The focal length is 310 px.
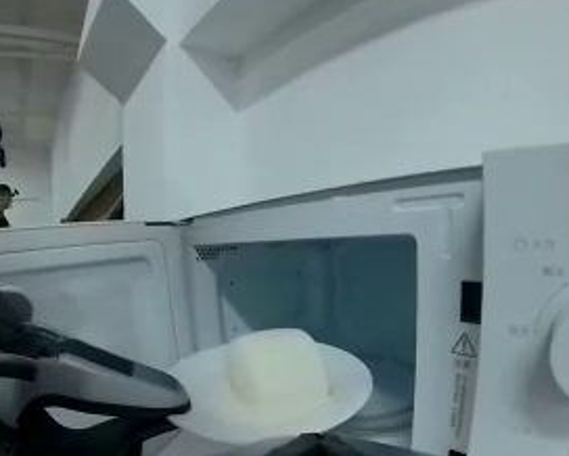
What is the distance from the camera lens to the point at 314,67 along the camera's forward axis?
23.68 inches

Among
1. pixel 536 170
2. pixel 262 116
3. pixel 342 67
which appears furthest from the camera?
pixel 262 116

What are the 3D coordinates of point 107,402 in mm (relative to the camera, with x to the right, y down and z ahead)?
(-100, 91, 148)

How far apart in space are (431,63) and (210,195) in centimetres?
54.0

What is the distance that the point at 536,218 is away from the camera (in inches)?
3.62

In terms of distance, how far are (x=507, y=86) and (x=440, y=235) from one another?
33.9cm

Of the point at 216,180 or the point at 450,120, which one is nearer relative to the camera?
the point at 450,120

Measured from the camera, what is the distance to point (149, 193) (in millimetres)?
778

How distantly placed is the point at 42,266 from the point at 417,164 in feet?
1.567

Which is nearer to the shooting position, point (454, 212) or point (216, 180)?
point (454, 212)

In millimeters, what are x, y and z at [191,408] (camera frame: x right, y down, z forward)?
(-61, 111, 178)

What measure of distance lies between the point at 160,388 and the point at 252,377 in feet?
0.196

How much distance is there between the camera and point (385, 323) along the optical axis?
17.69 inches

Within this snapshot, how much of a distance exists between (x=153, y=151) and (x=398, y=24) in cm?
58.8

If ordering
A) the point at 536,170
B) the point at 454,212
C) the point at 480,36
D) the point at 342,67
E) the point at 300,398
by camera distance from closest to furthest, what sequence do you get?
the point at 536,170, the point at 454,212, the point at 300,398, the point at 480,36, the point at 342,67

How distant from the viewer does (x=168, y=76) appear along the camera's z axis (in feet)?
2.312

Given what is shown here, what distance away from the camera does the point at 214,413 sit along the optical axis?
0.178 meters

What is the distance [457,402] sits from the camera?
143mm

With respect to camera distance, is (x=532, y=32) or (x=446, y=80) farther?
(x=446, y=80)

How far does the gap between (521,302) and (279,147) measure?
2.061 feet

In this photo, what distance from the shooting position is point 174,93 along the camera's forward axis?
0.712 m

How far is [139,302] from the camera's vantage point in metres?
0.336

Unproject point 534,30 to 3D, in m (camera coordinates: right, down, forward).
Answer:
(0.309, -0.270, 0.307)
